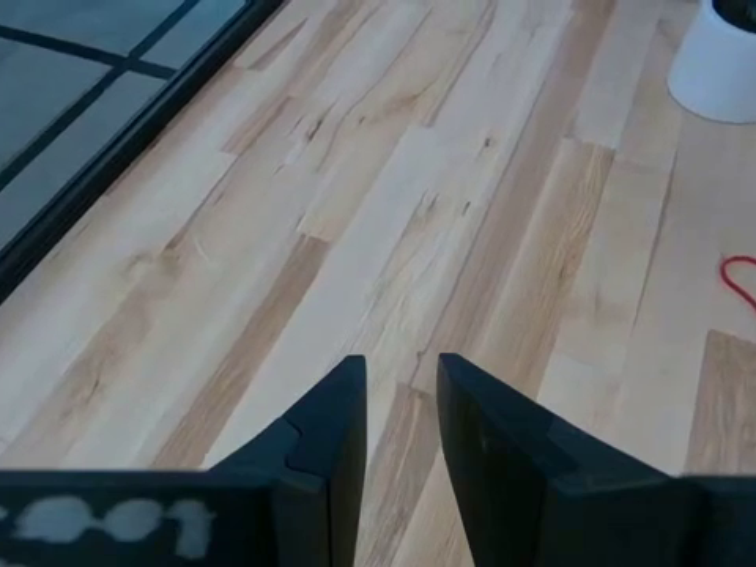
How far is the white pot at x=742, y=71 laterally from where the fingertips are?
[A] right: 28.6 cm
[B] left: 28.6 cm
[A] right: 28.6 cm
Estimate depth: the white pot at x=742, y=71.
[A] 39.2 cm
[B] 55.8 cm
[A] 39.2 cm
From the wrist camera's point of view, how high or low is the white pot at x=742, y=71 relative to the gripper's aim?
[A] down: 8.0 cm
[B] up: 8.0 cm
[B] up: 8.0 cm
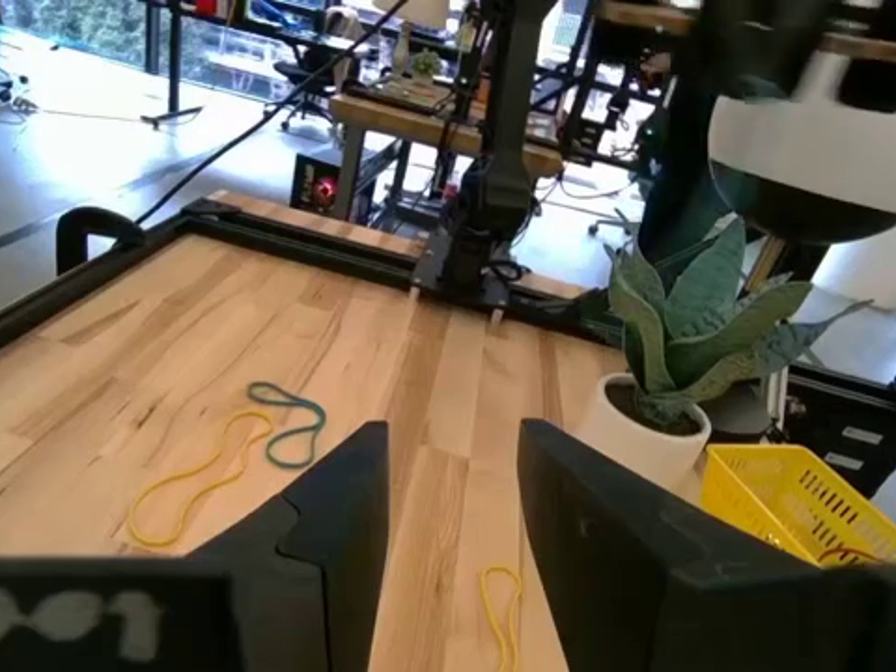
How far is the white pot at x=656, y=454 laterally from where the fingertips are?
[A] right: 19.2 cm
[B] left: 19.2 cm
[A] right: 19.2 cm
Estimate depth: the white pot at x=656, y=454.
[A] 74.1 cm
[B] 49.0 cm
[B] 49.0 cm
From the wrist camera's point of view, how high or low is the white pot at x=656, y=454 relative to the gripper's aim?
[A] down: 19.7 cm
[B] up: 19.7 cm
[A] down: 19.7 cm
